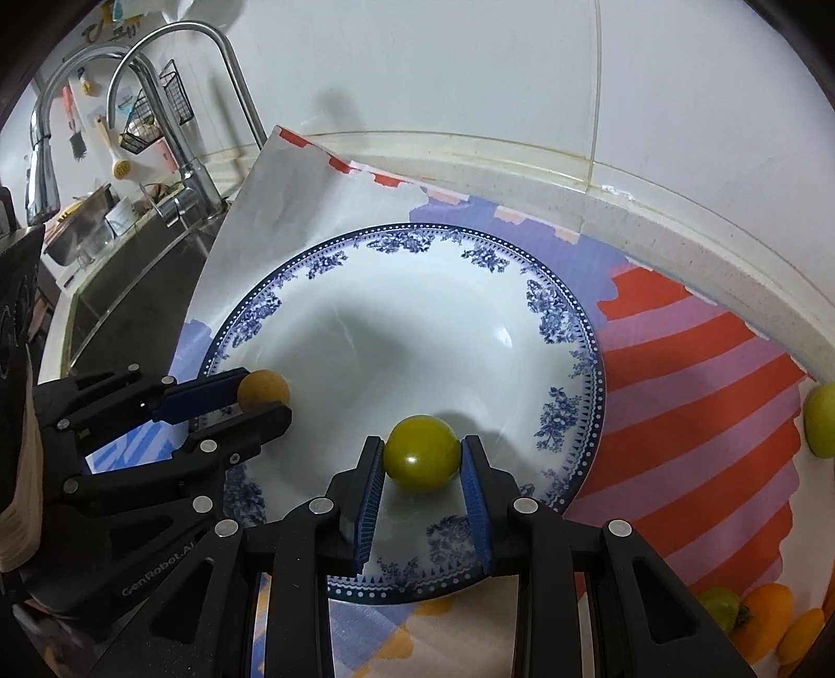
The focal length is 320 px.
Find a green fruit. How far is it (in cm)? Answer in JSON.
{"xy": [421, 452], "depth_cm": 10.8}
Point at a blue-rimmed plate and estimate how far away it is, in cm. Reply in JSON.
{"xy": [568, 334], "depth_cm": 14.5}
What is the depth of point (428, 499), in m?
0.117
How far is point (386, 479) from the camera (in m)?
0.125
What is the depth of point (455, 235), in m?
0.198
